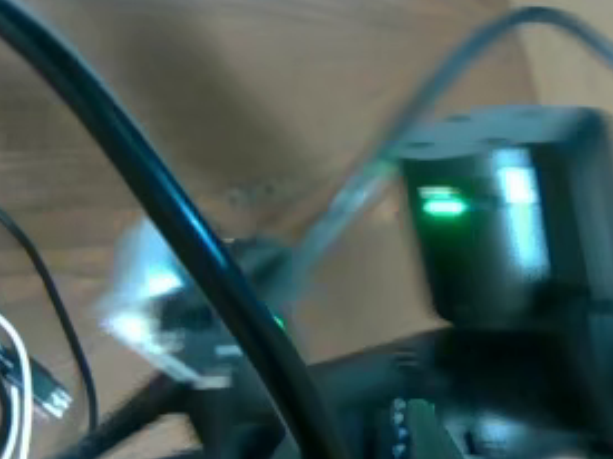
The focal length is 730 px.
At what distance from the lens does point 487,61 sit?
858 millimetres

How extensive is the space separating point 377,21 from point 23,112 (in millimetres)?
391

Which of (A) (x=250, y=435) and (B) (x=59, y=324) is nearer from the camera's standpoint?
(A) (x=250, y=435)

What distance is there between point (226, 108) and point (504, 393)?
38.9cm

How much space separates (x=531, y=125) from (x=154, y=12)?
392 millimetres

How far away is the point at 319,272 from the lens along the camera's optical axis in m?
0.593

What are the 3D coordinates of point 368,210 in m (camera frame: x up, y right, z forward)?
(0.018, 0.057, 0.650)

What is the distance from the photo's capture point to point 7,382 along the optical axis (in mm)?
416

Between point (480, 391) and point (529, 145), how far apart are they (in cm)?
8.2

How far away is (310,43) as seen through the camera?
0.647m

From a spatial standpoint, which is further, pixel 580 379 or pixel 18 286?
pixel 18 286

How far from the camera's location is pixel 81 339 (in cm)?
44.9

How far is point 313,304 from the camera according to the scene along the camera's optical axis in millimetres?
579

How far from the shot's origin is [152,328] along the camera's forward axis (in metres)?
0.208

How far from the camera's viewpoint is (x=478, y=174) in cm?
20.1

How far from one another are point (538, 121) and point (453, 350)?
8.0cm

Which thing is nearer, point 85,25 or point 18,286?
point 18,286

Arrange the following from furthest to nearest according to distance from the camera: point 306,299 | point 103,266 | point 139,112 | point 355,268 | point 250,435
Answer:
point 355,268 → point 306,299 → point 139,112 → point 103,266 → point 250,435

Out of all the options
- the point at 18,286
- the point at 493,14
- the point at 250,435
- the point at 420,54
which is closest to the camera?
the point at 250,435

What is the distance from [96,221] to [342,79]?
0.944 ft

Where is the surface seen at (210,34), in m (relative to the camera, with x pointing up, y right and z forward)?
(0.153, -0.074, 0.569)

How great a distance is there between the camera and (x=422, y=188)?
21.2 centimetres

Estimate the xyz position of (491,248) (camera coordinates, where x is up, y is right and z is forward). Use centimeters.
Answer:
(-0.5, 5.4, 20.6)
